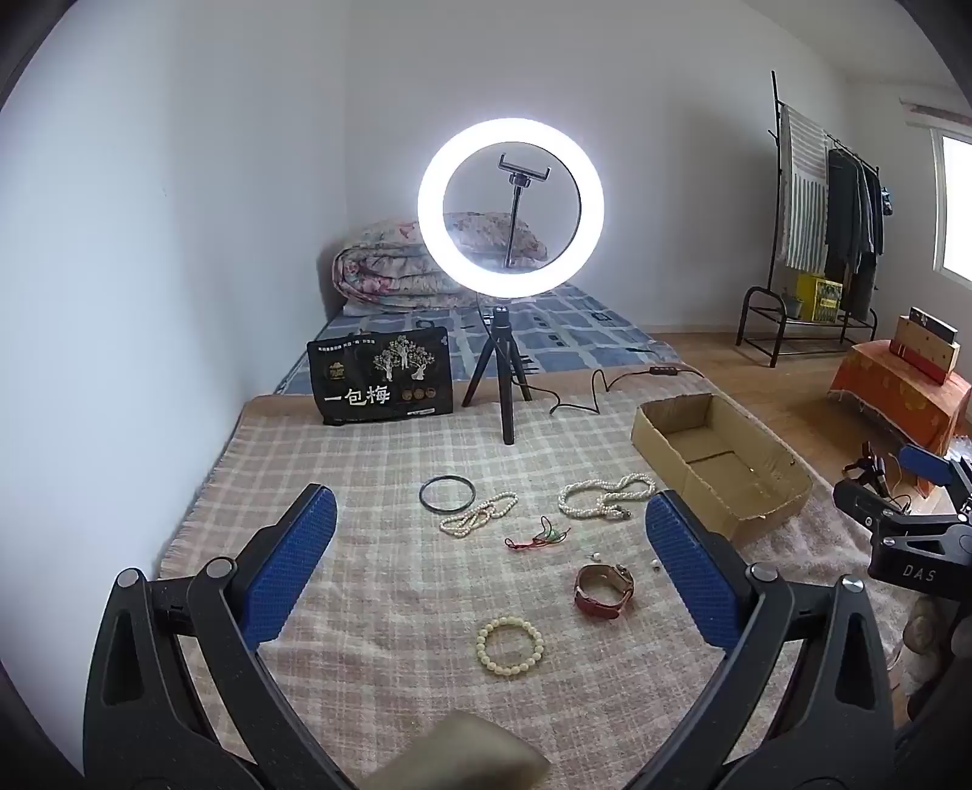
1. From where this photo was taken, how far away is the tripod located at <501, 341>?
56.7 cm
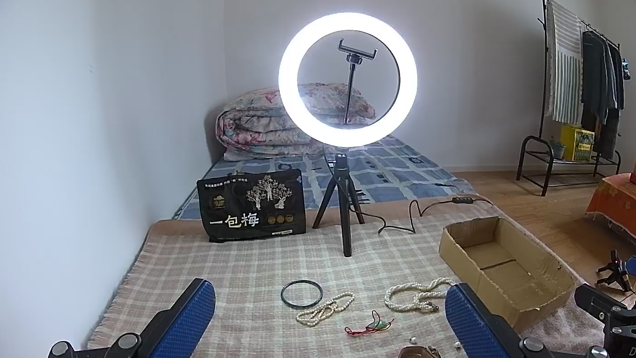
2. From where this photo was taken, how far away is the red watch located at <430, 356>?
31.0 cm
